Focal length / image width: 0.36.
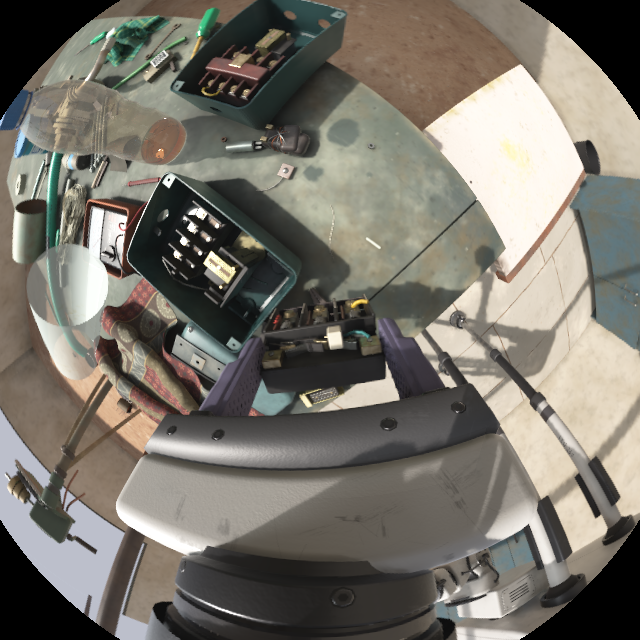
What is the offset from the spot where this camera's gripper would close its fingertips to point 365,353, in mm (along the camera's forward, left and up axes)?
(-22, -26, -5)

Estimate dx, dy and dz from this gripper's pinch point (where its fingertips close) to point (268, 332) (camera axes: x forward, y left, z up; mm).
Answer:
(2, 36, 6)

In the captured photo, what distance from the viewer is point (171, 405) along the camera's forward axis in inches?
12.59

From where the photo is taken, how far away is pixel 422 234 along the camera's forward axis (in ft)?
0.811

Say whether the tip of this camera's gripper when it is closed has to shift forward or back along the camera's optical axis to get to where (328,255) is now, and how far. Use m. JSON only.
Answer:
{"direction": "forward", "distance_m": 0.111}

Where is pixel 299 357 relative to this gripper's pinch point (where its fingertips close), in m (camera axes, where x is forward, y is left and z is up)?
(-0.010, 0.013, -0.009)

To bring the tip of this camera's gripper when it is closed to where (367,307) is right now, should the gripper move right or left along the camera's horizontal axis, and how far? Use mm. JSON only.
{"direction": "right", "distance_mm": 35}

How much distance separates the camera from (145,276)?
205mm

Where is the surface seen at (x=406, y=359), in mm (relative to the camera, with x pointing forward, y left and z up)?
(98, -40, -18)

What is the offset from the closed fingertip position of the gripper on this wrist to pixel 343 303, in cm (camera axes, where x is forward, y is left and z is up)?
(4.1, -2.0, 2.8)

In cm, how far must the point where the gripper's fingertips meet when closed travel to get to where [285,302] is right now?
14.9

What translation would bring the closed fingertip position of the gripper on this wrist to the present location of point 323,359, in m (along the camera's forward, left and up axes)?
(-0.017, -0.002, -0.009)

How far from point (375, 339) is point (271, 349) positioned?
0.231 ft

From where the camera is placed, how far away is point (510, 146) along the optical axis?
0.345 metres

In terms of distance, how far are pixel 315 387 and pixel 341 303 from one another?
0.266 ft

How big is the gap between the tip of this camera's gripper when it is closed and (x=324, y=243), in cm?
14.8

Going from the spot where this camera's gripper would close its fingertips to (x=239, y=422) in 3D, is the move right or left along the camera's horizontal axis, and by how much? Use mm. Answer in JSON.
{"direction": "left", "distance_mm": 26}

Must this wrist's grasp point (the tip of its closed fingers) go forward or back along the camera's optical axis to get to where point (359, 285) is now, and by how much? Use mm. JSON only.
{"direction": "forward", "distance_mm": 126}

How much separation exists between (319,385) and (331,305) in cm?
7.8

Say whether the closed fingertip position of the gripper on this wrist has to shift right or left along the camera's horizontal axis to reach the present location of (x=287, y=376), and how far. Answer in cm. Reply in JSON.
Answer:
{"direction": "left", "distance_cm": 2.0}
